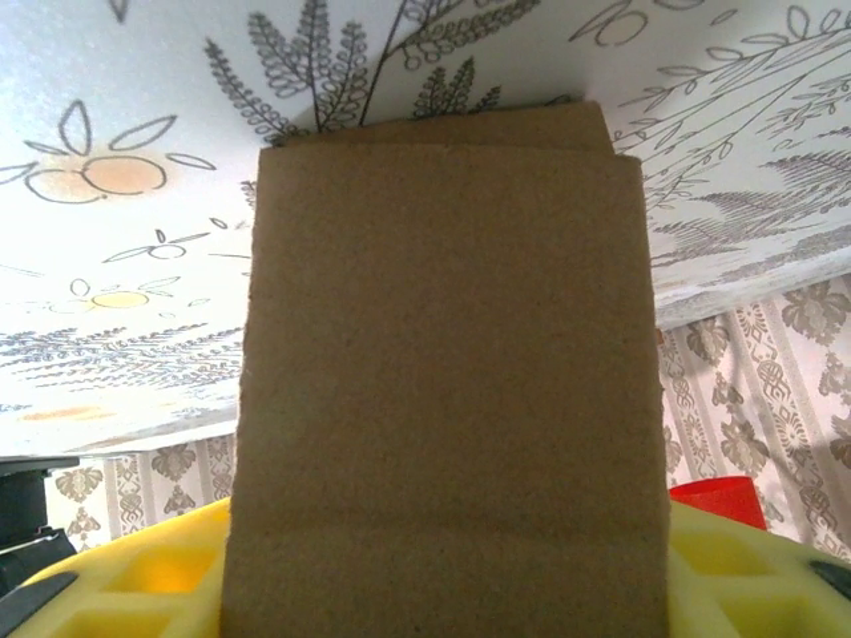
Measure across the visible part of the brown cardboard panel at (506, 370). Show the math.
Actual size ~ 5.2 cm
Edges: (242, 370), (657, 370)
Size in the image = 657 - 242 = 415 px
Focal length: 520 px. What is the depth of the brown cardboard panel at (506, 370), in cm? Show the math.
Distance from the camera = focal length * actual size / size in the image = 520 * 5.2 / 415 = 6.5 cm
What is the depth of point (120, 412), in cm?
30.8
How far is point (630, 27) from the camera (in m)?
0.063
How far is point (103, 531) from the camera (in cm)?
81.1
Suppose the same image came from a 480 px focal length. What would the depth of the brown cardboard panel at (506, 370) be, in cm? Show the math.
Distance from the camera = focal length * actual size / size in the image = 480 * 5.2 / 415 = 6.0 cm
